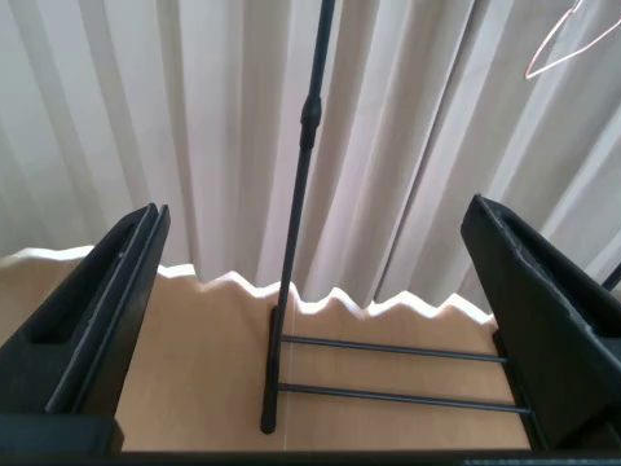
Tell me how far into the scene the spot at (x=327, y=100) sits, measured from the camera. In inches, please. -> The spot at (x=327, y=100) sits about 39.8 in away.
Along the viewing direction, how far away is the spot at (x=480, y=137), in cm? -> I'd say 108.5 cm.
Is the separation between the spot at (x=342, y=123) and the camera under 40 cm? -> No.
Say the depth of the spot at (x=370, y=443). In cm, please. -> Its depth is about 114.4 cm.
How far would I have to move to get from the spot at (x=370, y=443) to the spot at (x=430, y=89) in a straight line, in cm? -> Approximately 91.4 cm.
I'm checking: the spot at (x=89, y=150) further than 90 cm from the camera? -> Yes.
